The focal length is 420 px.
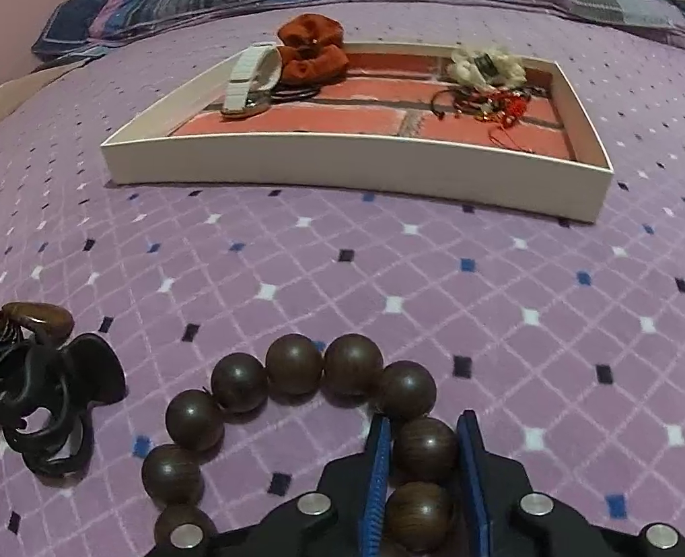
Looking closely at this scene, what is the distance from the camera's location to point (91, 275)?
19.8 cm

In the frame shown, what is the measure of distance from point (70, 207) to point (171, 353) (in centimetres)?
19.3

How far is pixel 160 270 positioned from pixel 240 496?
0.121m

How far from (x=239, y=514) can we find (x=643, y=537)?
0.348 feet

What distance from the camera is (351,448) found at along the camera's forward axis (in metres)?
0.119

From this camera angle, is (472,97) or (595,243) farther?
(472,97)

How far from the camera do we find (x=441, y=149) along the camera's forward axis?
0.636 feet

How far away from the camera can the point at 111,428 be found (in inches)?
5.20

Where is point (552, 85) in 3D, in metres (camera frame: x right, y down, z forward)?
(0.191, -0.193, 0.333)

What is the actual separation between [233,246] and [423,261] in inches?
3.56

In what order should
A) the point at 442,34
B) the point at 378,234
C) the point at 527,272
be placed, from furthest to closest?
1. the point at 442,34
2. the point at 378,234
3. the point at 527,272

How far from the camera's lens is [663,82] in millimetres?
424

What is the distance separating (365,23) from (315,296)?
0.638 m

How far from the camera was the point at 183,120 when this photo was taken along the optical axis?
341mm

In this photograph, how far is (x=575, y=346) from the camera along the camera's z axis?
0.444 feet

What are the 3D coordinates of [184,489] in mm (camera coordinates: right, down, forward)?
(-48, 58, 104)

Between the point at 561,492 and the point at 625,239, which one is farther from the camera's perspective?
the point at 625,239

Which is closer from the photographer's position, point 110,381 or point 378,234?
point 110,381

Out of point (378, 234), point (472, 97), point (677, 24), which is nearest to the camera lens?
point (378, 234)

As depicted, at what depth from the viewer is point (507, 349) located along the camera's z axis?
139mm

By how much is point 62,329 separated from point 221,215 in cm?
10.3

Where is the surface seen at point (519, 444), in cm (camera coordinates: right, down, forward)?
(5.3, 5.1, 11.2)

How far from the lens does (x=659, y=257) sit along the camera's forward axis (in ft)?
0.541
